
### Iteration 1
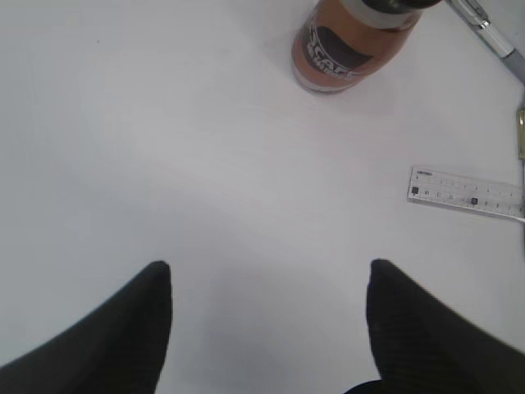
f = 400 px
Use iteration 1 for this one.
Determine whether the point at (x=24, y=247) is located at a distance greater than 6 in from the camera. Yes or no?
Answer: yes

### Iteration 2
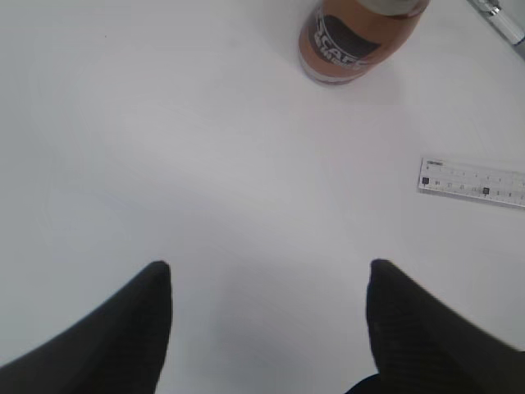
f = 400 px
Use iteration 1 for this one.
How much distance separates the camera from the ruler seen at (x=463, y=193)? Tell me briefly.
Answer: 13.1 in.
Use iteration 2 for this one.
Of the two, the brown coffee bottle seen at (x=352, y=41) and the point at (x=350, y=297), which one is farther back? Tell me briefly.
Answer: The point at (x=350, y=297) is further.
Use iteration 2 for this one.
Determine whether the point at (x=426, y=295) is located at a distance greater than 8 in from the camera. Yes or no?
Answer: no
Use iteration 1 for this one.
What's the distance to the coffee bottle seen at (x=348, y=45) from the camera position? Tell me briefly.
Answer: Approximately 8.9 in.
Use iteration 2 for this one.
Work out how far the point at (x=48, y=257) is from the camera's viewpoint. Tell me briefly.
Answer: Roughly 11.1 in.
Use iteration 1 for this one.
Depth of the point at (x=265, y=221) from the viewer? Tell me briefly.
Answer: Maybe 12.1 in.
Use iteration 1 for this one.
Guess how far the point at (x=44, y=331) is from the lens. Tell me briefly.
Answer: Looks like 11.0 in.
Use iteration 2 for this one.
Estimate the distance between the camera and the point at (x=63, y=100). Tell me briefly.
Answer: 11.2 in from the camera.
